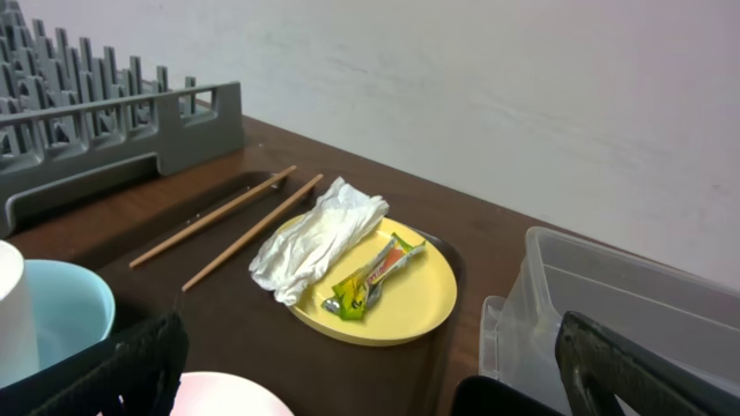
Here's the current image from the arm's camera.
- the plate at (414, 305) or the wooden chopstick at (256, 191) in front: the plate
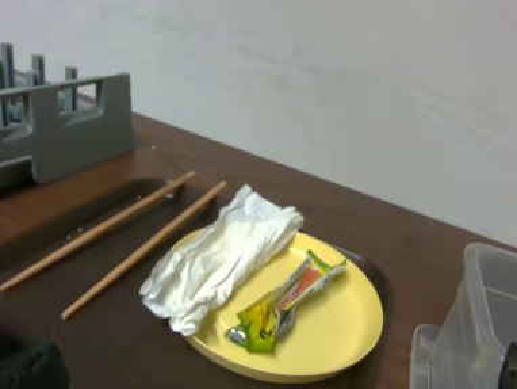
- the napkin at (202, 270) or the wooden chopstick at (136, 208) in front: the napkin
